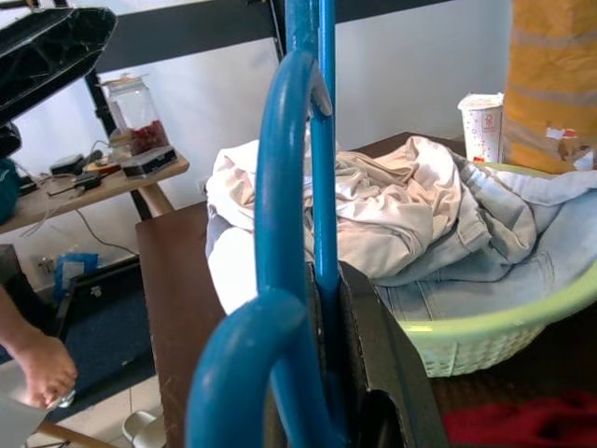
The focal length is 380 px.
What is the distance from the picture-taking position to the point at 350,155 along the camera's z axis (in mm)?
438

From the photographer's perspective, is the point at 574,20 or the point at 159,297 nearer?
the point at 574,20

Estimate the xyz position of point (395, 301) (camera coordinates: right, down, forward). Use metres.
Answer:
(0.091, 0.074, 0.344)

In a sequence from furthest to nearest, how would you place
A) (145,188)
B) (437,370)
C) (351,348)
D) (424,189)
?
1. (145,188)
2. (424,189)
3. (437,370)
4. (351,348)

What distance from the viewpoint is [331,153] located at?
0.301ft

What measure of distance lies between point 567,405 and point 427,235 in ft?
0.507

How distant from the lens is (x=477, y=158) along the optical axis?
584 mm

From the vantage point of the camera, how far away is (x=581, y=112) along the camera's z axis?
0.967 ft

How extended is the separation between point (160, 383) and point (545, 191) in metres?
0.403

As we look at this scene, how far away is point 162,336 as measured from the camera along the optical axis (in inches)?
16.96

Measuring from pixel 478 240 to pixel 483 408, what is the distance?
14.0cm

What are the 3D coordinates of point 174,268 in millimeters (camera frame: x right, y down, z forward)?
(-173, 69, 538)

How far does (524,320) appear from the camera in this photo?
0.678ft

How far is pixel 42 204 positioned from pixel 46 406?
0.547 m

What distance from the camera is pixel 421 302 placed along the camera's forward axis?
13.59 inches

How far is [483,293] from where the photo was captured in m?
0.332

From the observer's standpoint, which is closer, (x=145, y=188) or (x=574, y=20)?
(x=574, y=20)

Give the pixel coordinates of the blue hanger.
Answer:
(297, 234)
